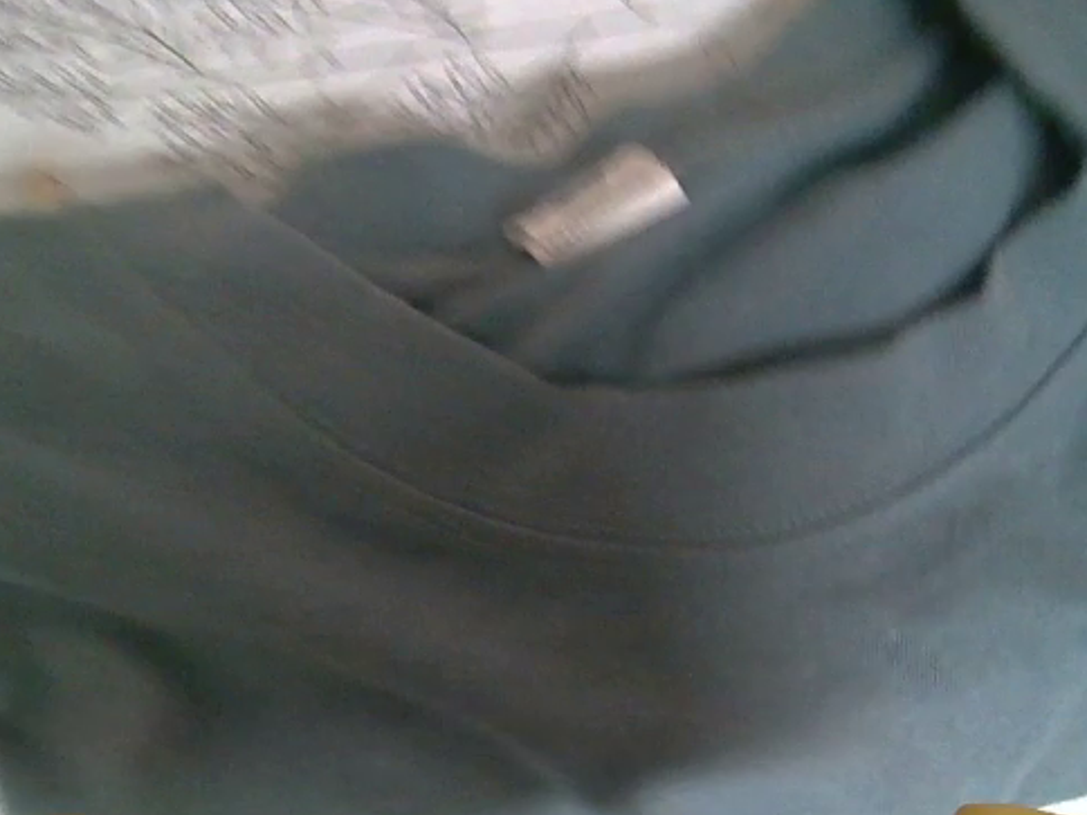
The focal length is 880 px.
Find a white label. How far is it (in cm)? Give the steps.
Location: (591, 209)
Opposite edges: (518, 246), (668, 170)
Size in the image = sqrt((668 - 518)^2 + (246 - 170)^2) = 168 px
Physical size: about 3.1 cm
Distance = focal length * physical size / size in the image = 880 * 3.1 / 168 = 16.2 cm
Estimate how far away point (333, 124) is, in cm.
18.8
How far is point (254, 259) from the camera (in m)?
0.172
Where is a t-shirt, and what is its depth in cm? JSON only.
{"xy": [481, 618], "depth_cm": 16.2}
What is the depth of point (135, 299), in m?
0.169
